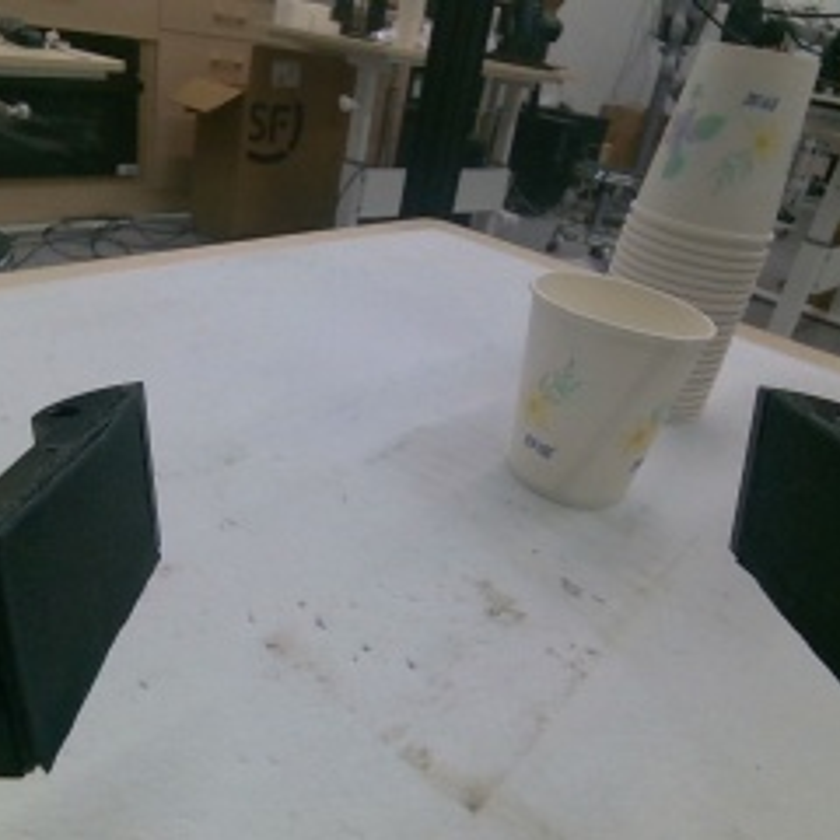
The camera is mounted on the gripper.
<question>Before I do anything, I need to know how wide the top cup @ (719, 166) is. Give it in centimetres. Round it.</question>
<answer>It measures about 6cm.</answer>
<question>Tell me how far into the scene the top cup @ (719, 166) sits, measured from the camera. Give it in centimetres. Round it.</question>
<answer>It's 35cm away.</answer>
